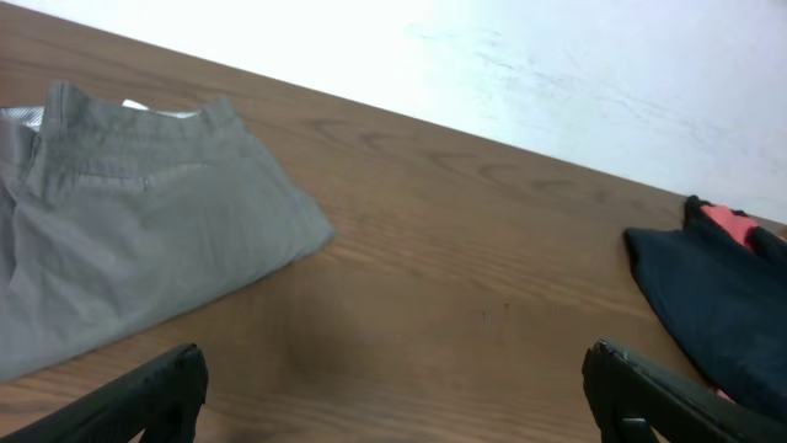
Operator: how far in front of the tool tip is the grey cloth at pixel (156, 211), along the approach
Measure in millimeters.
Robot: 292
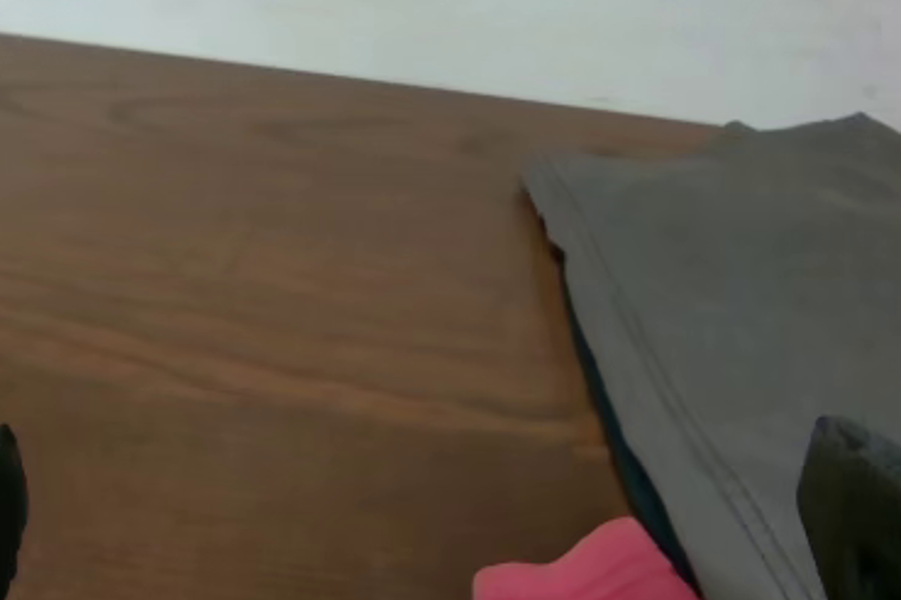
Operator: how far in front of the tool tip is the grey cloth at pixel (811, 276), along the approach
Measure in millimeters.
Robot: 259
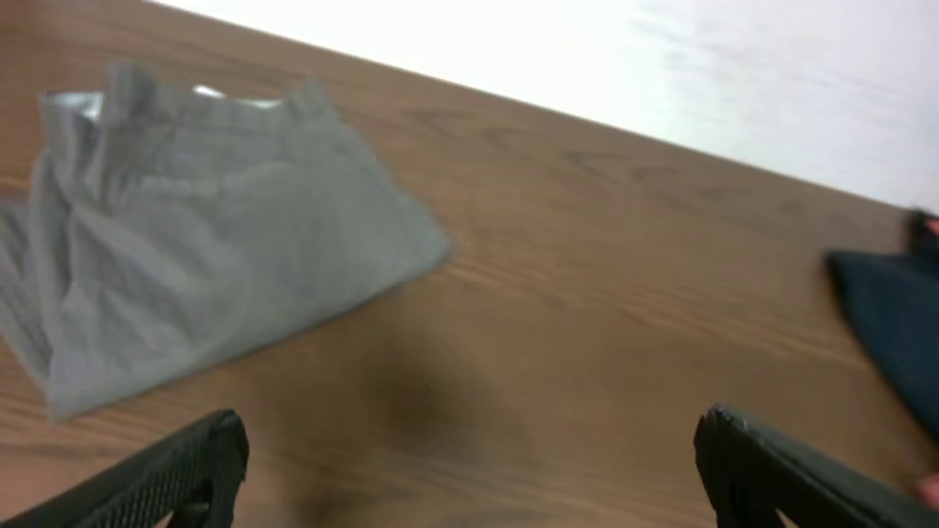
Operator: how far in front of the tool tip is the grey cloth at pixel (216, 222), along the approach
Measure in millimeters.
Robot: 286
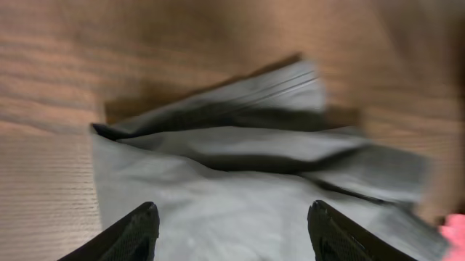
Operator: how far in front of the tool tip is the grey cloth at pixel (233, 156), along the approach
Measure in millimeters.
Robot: 105
